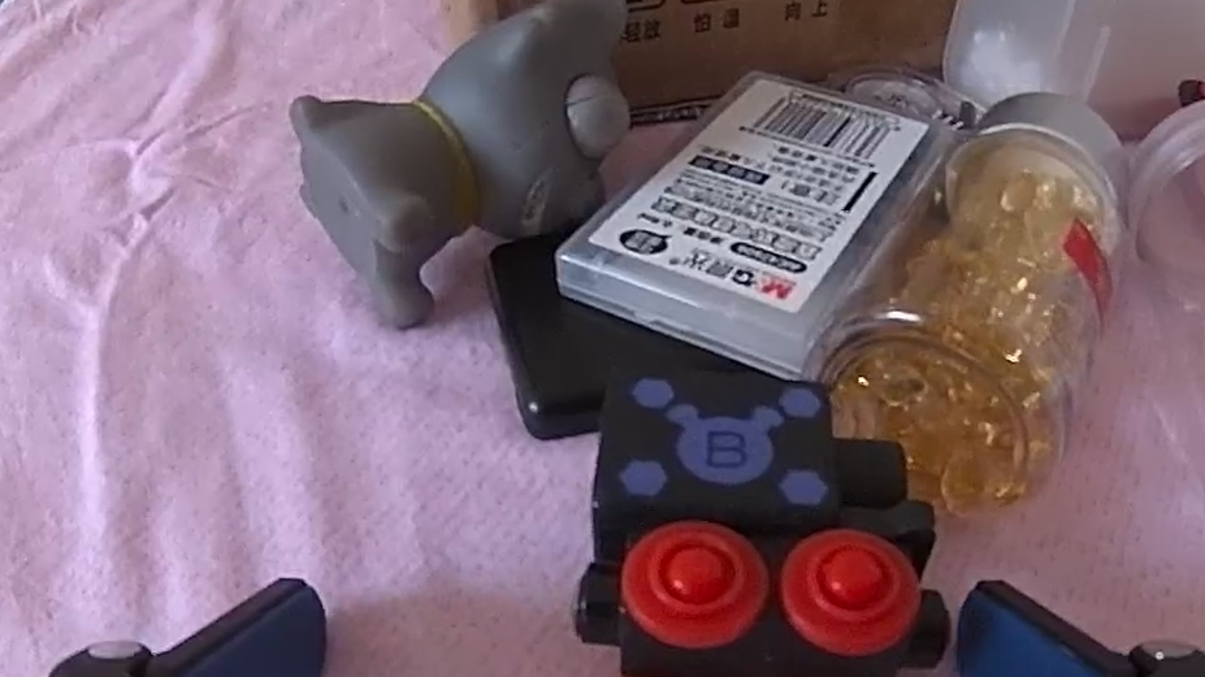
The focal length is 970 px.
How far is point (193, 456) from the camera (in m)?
0.175
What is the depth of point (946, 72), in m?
0.263
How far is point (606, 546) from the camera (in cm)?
13.9
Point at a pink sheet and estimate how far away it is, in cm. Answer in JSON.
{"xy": [108, 393], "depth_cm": 18.6}
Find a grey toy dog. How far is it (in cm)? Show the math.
Location: (506, 140)
Edges: (323, 225), (625, 105)
Size in the image = √((625 - 323)² + (225 - 105)²) = 325 px
Real size ≈ 6.8 cm
Depth = focal length · real size / size in the image = 970 · 6.8 / 325 = 20.3 cm
